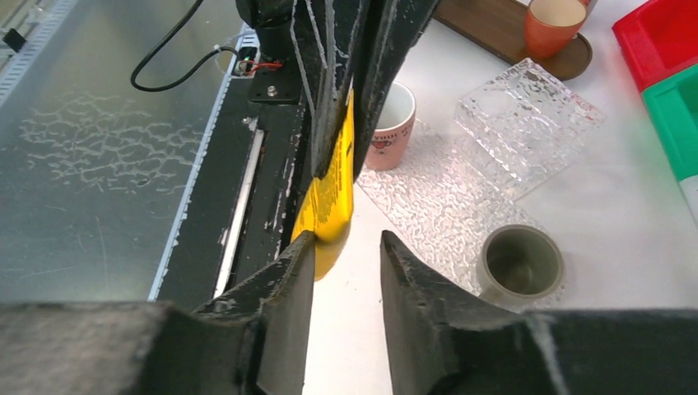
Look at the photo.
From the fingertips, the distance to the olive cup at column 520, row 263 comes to 0.25 meters.
